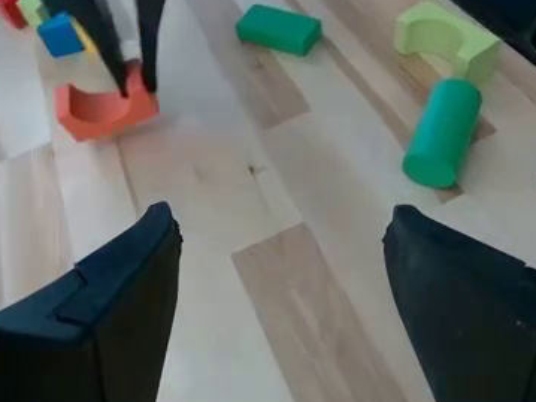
Hey, which is nearer the camera, the green cylinder at (435, 156) or the small green block at (276, 29)? Comparing the green cylinder at (435, 156) with the small green block at (276, 29), the nearer to the camera is the green cylinder.
